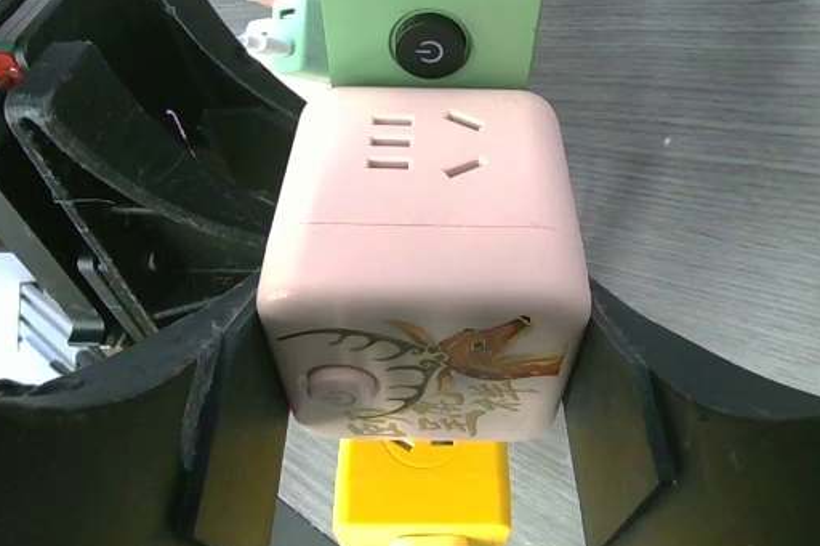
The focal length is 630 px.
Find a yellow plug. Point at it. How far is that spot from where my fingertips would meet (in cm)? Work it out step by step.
Where the fingertips would meet: pixel (431, 273), depth ≈ 14.9 cm
Yellow plug: pixel (405, 493), depth ≈ 20.3 cm
Forward = object depth - fingertip depth = 20.3 - 14.9 = 5.4 cm
Right of the fingertips ≈ -0.9 cm
Down from the fingertips ≈ 7.9 cm
Straight-line distance = √(forward² + right² + down²) = √(5.4² + (-0.9)² + 7.9²) = 9.6 cm
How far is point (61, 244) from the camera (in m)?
0.157
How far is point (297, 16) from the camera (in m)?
0.307
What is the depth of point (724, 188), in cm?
25.2
